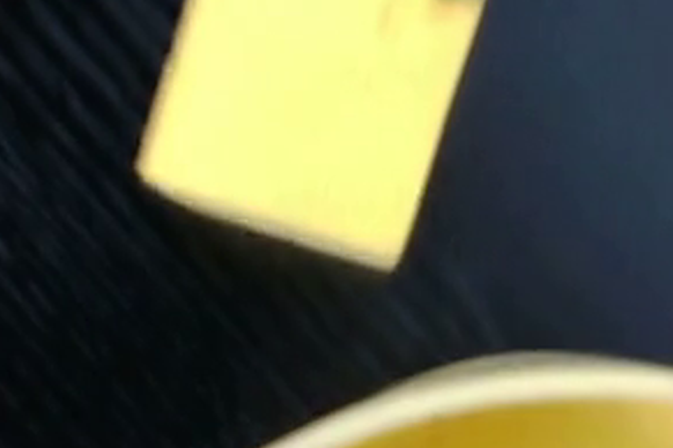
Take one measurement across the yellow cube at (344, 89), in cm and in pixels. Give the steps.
Actual size ≈ 4.1 cm
Opposite edges: (177, 35), (442, 122)
Apparent size = sqrt((442 - 177)^2 + (122 - 35)^2) = 279 px
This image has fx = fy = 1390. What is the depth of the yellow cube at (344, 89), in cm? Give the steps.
Distance from the camera = focal length * actual size / apparent size = 1390 * 4.1 / 279 = 20.4 cm
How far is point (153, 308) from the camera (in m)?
0.21
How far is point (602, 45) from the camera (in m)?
0.21
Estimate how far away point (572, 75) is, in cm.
21.3
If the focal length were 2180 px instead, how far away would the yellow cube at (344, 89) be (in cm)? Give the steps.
Distance from the camera = focal length * actual size / apparent size = 2180 * 4.1 / 279 = 32.0 cm
